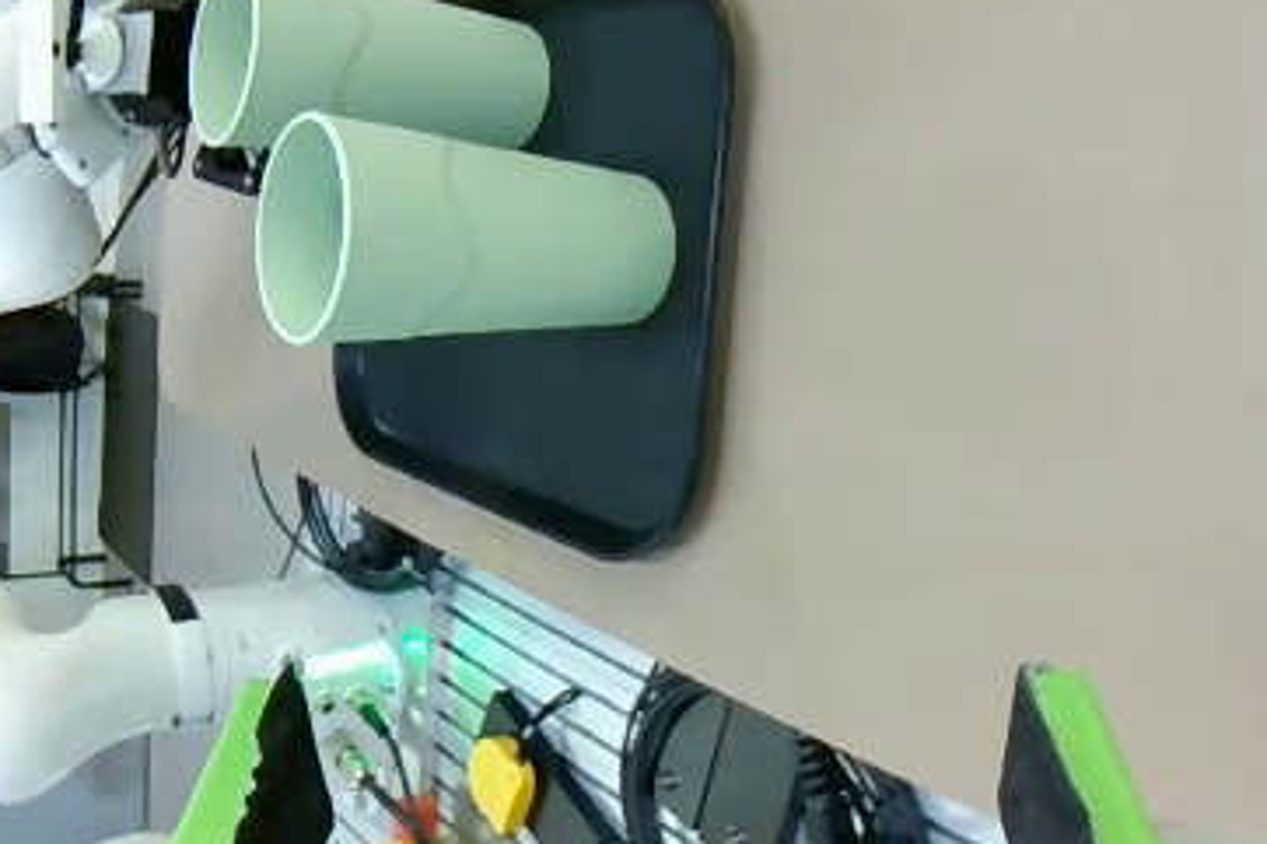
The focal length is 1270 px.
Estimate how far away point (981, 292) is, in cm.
41.5
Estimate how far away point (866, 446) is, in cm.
45.5
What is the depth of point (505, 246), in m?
0.478
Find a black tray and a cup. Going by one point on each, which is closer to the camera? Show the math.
Black tray: pixel (568, 432), depth ~ 59.8 cm
Cup: pixel (397, 232), depth ~ 44.2 cm
Comparison: 44.2 < 59.8
Closer: cup
